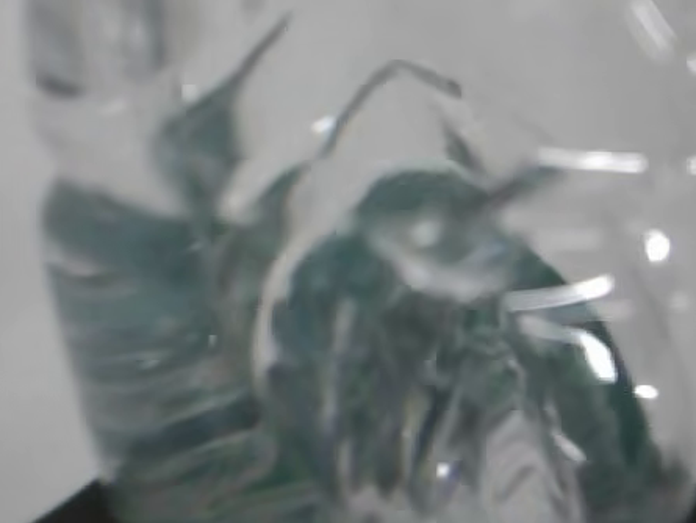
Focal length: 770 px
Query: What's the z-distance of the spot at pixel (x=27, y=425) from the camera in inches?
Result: 10.1 inches
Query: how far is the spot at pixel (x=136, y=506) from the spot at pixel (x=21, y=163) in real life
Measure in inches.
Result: 9.6 inches
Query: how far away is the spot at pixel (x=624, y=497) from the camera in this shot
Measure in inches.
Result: 3.0 inches
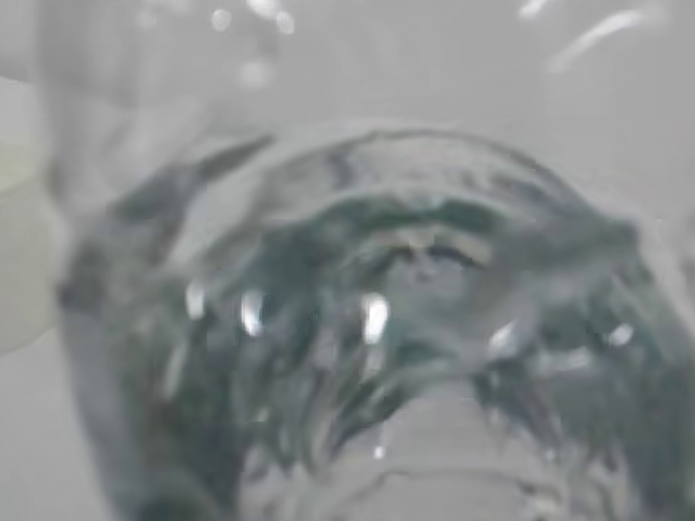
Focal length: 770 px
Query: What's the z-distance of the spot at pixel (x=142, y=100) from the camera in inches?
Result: 15.7 inches
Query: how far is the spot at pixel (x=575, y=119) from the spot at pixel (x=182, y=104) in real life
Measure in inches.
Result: 7.5 inches
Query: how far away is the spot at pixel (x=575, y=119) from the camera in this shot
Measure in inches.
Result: 14.1 inches
